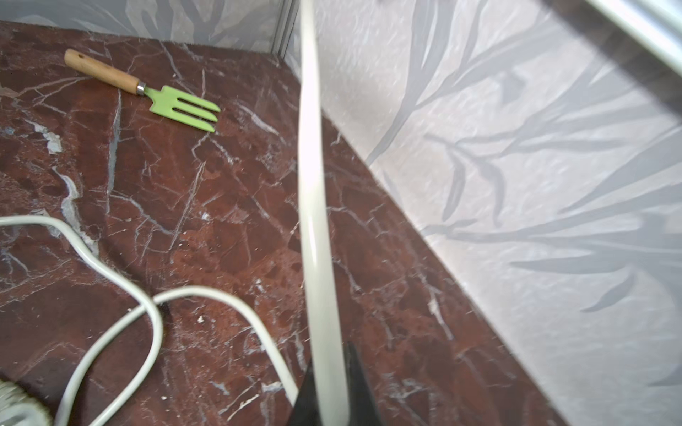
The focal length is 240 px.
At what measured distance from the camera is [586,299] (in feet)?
1.288

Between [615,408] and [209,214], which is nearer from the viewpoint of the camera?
[209,214]

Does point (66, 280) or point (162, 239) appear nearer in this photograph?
point (66, 280)

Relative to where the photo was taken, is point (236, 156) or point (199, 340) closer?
point (199, 340)

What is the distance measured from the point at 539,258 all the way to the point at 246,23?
0.773 meters

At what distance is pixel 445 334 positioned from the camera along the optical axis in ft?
1.331

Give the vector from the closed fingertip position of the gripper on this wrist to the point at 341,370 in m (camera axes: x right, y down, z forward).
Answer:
(0.002, -0.010, -0.028)

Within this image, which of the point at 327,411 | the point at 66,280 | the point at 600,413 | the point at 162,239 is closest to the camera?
the point at 327,411

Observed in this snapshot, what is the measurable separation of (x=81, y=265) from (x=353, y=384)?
1.006 ft

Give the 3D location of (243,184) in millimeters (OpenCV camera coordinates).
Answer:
(-141, -44, 373)

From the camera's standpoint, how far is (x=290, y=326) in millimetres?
299

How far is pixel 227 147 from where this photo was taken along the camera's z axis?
1.302 feet

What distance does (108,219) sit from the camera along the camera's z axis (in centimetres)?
26.8

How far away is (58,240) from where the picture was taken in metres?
0.239

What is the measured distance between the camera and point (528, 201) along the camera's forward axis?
15.98 inches

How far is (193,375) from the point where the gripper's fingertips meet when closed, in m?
0.217

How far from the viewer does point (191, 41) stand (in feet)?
1.739

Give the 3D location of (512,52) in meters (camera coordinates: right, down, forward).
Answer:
(0.272, -0.229, 0.363)

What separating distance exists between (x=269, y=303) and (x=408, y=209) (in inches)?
14.91

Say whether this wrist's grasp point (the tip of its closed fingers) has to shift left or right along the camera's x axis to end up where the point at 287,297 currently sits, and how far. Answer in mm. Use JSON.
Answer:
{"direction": "left", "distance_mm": 61}

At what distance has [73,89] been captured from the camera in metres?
0.326

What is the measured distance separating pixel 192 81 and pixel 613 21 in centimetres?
61.7

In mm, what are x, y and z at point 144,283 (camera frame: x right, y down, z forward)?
(-200, 69, 253)

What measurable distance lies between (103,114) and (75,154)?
0.239ft

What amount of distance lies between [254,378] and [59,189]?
28.7 centimetres

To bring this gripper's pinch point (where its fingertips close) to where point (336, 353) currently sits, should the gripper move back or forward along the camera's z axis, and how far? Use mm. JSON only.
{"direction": "back", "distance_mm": 28}

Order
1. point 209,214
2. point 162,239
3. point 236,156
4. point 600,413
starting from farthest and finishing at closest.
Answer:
1. point 600,413
2. point 236,156
3. point 209,214
4. point 162,239
